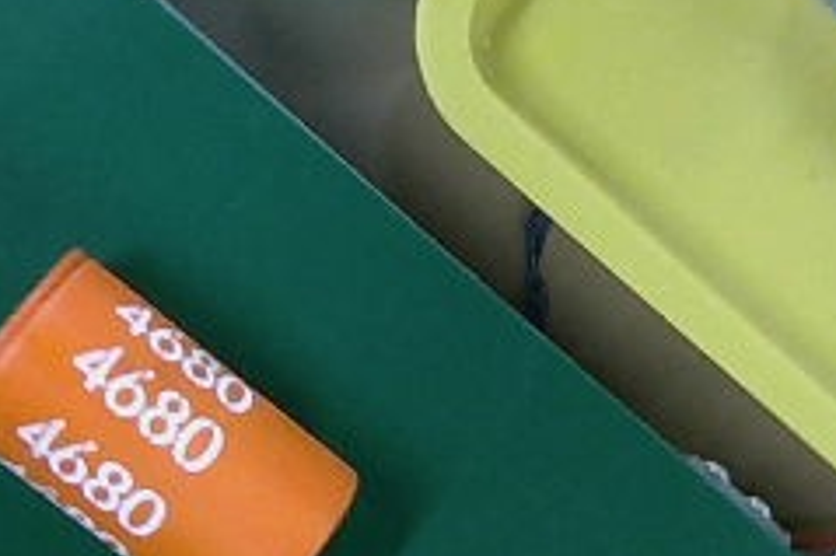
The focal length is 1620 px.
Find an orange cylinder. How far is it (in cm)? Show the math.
Pixel: (103, 407)
Endpoints: (87, 530), (222, 365)
Apparent size = sqrt((222 - 87)**2 + (530 - 365)**2) = 213 px
Real size ~ 4.6 cm
Distance from the camera = focal length * real size / apparent size = 1620 * 4.6 / 213 = 35.0 cm
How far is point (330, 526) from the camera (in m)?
0.36
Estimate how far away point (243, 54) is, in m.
0.45
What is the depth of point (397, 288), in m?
0.38
